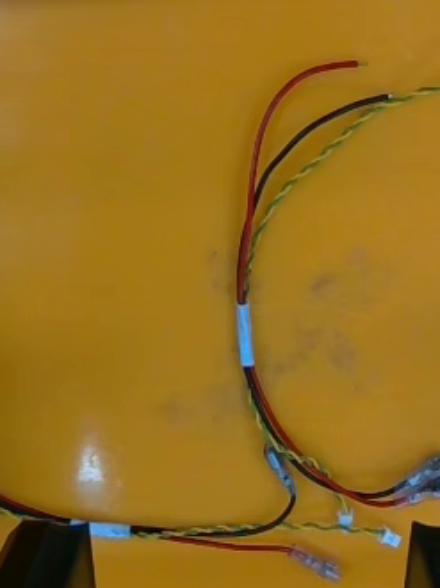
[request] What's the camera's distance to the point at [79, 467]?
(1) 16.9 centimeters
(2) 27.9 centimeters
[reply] (2)
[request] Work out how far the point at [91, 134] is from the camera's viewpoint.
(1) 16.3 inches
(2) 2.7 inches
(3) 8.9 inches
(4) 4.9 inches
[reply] (3)
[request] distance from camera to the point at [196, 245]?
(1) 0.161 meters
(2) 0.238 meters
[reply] (2)
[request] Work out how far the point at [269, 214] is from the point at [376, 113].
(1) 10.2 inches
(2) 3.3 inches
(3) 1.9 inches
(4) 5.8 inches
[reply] (3)
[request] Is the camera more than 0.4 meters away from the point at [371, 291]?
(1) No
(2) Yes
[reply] (1)
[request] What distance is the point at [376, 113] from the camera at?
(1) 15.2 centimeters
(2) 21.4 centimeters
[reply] (2)
